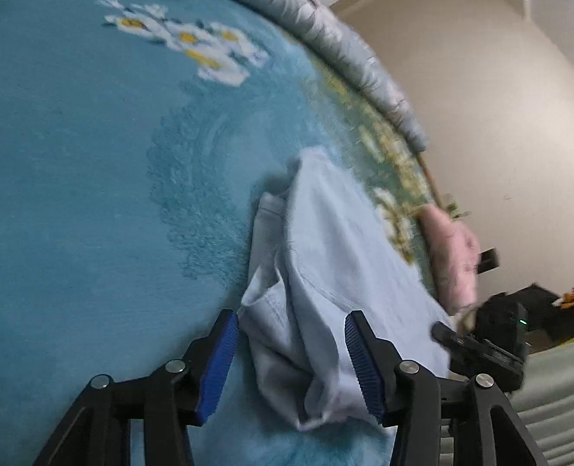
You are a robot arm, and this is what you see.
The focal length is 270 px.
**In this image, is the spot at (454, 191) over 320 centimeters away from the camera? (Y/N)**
N

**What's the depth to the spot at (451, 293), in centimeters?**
45.1 centimeters

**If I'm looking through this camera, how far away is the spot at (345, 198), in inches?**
9.0 inches

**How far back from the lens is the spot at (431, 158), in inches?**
79.8 inches

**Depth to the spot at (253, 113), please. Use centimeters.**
23.6 centimeters

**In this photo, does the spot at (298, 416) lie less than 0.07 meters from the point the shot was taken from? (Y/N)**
N

